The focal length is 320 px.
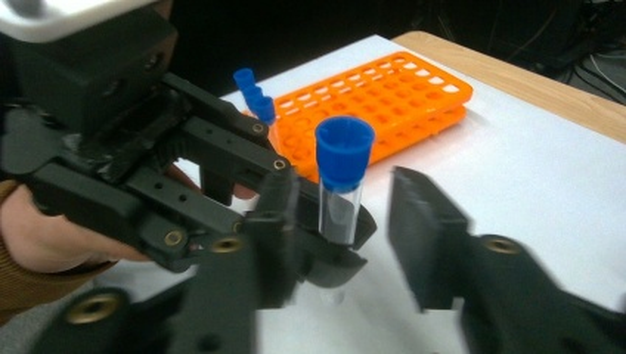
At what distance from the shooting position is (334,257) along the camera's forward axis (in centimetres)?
11.6

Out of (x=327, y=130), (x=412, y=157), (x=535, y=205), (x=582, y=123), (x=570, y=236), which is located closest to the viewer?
(x=327, y=130)

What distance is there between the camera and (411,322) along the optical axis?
0.752 feet

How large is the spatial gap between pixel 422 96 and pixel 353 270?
0.882ft

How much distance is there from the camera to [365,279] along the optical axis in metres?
0.26

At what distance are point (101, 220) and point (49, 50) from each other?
5.7 cm

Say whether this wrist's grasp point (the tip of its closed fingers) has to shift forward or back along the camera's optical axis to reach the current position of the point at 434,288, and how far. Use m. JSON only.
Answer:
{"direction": "back", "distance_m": 0.032}

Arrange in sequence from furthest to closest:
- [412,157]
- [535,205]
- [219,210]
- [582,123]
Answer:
[582,123] → [412,157] → [535,205] → [219,210]

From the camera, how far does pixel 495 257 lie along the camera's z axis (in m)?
0.07

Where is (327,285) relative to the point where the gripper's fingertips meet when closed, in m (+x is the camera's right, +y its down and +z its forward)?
(-0.003, 0.035, 0.010)

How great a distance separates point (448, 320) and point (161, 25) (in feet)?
0.81

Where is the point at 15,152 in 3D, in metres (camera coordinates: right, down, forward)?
(-0.101, -0.008, 0.109)

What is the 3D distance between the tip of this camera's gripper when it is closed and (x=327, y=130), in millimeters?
31

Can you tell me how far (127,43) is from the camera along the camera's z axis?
0.388 feet

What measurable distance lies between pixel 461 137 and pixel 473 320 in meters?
0.33

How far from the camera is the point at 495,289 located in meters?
0.06

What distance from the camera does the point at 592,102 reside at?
395mm

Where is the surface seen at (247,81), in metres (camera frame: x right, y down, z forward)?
(-0.054, -0.079, 0.266)

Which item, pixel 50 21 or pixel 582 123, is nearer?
pixel 50 21

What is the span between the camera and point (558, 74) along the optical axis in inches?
56.75

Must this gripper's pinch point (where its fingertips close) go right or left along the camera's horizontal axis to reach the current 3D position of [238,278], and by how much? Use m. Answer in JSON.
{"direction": "left", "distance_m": 0.022}

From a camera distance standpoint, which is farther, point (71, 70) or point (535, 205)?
point (535, 205)

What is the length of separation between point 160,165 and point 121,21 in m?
0.06

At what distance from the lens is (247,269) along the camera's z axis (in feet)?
0.20

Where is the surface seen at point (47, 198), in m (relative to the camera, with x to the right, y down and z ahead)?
(-0.094, 0.008, 0.113)

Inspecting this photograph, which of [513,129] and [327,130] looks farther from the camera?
[513,129]
